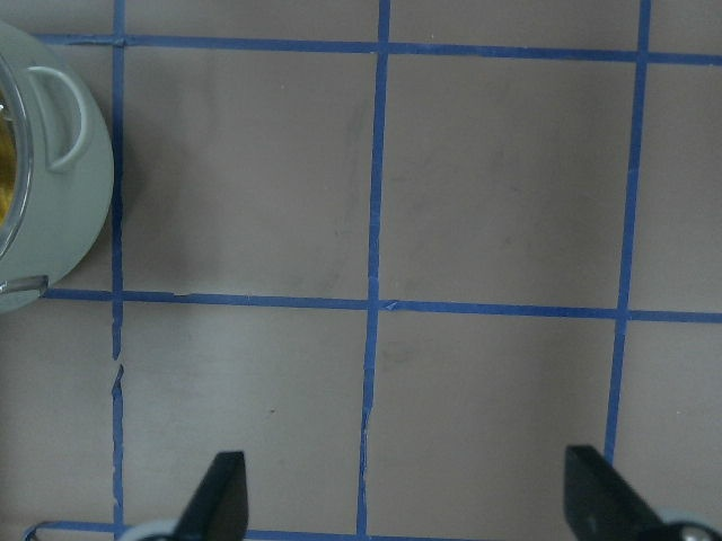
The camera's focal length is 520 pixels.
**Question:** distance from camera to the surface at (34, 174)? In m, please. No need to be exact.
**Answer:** Approximately 0.35 m.

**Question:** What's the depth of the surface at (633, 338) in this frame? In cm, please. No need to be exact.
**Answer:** Its depth is about 49 cm.

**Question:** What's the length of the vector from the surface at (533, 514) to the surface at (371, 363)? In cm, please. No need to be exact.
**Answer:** About 22 cm apart.

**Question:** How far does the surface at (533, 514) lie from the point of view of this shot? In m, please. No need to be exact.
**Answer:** 0.51 m.

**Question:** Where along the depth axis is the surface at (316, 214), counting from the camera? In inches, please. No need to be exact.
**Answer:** Around 19 in.

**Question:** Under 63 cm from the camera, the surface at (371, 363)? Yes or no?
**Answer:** Yes

